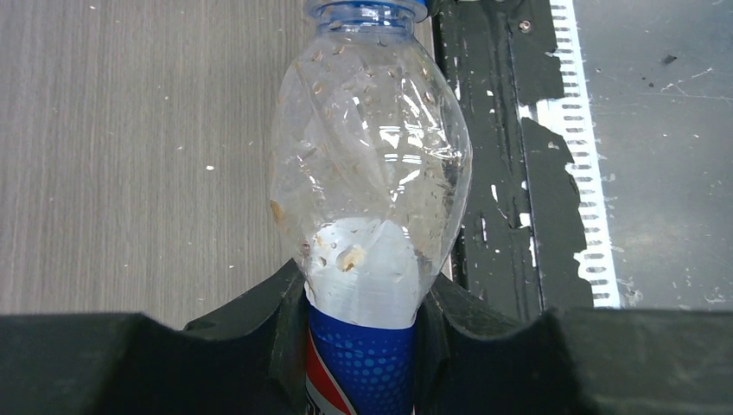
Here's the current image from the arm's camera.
[INFO] closer: point (x=267, y=344) or point (x=616, y=388): Point (x=616, y=388).
[INFO] d(point (x=26, y=264), point (x=98, y=128)): 11 centimeters.
[INFO] point (x=416, y=349) camera depth: 10 centimeters.
[INFO] real distance point (x=416, y=349) to point (x=267, y=344): 5 centimeters.
[INFO] distance point (x=41, y=162) to point (x=616, y=388): 38 centimeters.
[INFO] range to point (x=98, y=128): 30 centimeters.
